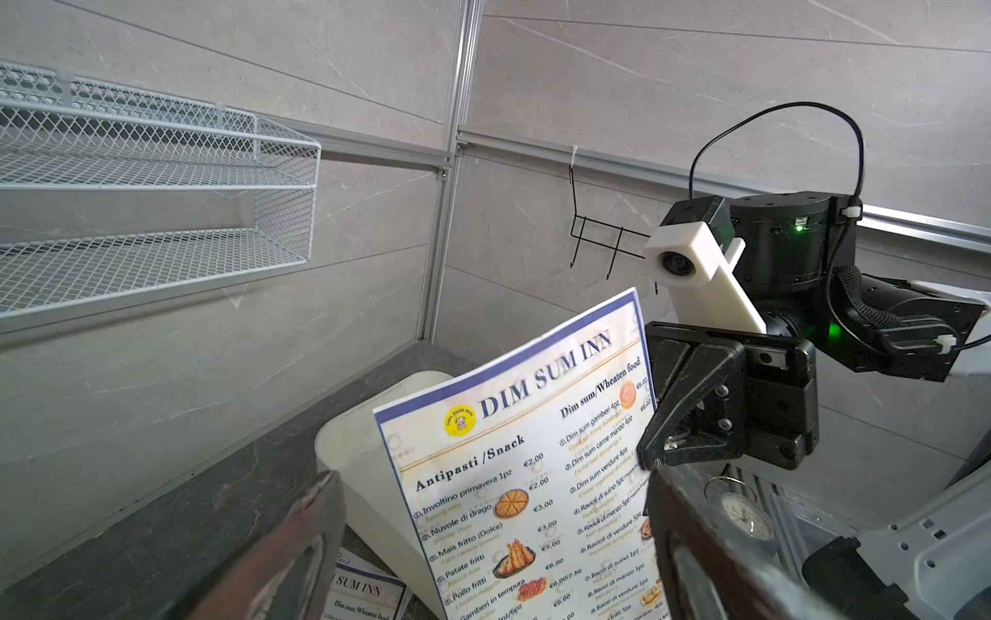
I want to know the distance between the gripper fingertips and the DIM SUM INN menu. In cm, please. Round it. Return JSON.
=> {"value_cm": 7}
